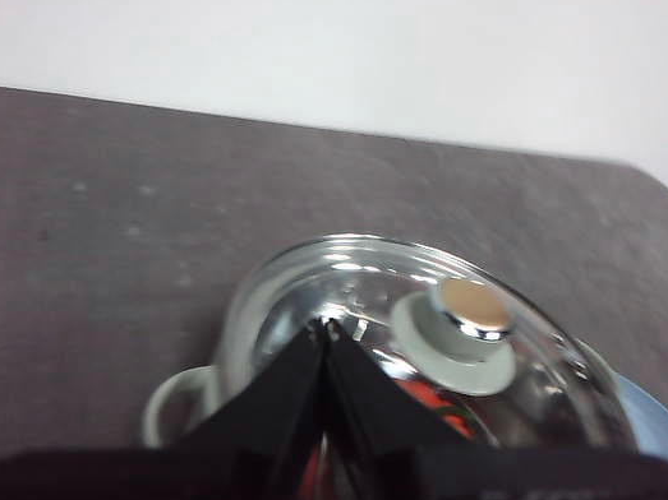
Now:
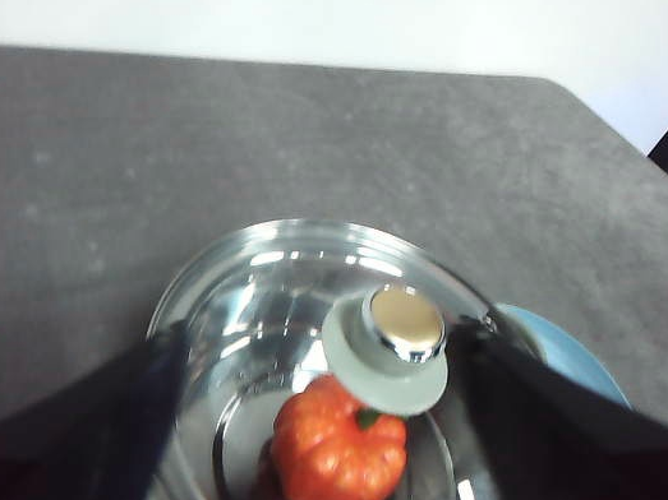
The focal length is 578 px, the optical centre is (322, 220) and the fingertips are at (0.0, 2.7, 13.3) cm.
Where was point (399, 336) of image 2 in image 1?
[466, 318]
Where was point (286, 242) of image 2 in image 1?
[360, 255]
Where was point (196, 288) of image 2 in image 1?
[271, 285]
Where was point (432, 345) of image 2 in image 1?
[497, 329]
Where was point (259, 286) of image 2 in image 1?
[332, 297]
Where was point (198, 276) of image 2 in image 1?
[277, 273]
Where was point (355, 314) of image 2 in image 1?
[425, 303]
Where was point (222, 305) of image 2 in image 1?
[295, 310]
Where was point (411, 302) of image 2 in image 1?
[479, 292]
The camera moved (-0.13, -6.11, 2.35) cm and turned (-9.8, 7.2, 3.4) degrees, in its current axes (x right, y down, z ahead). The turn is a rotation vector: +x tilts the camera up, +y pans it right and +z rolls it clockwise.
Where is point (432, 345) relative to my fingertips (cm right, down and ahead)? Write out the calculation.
Same point in image 1: (497, 329)
Lens distortion: small
Corrected for the turn = (497, 329) rotated by (9.8, -7.2, -3.4) degrees = (421, 219)
Shift in y = 219 - 345 = -126 px
Pixels from centre = 219 - 220 = -1 px
Depth = (focal length * move down - pixels from centre * move ahead) / shift = (578 * (-6.11) - (-1) * 2.35) / (-126) = (-3531.58 - (-2.35)) / (-126) = -3529.23 / (-126) = 28.0 cm
Right of the camera = (x - centre x) * depth / focal length = (432 - 322) * 28.0 / 578 = 5.3 cm
Down from the camera = (y - centre y) * depth / focal length = (345 - 220) * 28.0 / 578 = 6.1 cm
From the fingertips = (right, down, depth) - fingertips = (5.3, 6.1, 28.0) - (0.0, 2.7, 13.3) = (5.3, 3.4, 14.7) cm
If I closed now, would that point be between the fingertips? no
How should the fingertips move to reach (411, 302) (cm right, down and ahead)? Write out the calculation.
Same point in image 1: (479, 292)
Lens distortion: small
Corrected for the turn = (479, 292) rotated by (9.8, -7.2, -3.4) degrees = (403, 185)
Shift in y = 185 - 302 = -117 px
Pixels from centre = 185 - 220 = -35 px
Depth = (focal length * move down - pixels from centre * move ahead) / shift = (578 * (-6.11) - (-35) * 2.35) / (-117) = (-3531.58 - (-82.25)) / (-117) = -3449.33 / (-117) = 29.5 cm
Right of the camera = (x - centre x) * depth / focal length = (411 - 322) * 29.5 / 578 = 4.5 cm
Down from the camera = (y - centre y) * depth / focal length = (302 - 220) * 29.5 / 578 = 4.2 cm
From the fingertips = (right, down, depth) - fingertips = (4.5, 4.2, 29.5) - (0.0, 2.7, 13.3) = (4.5, 1.5, 16.2) cm
If I closed now, would that point be between the fingertips? no
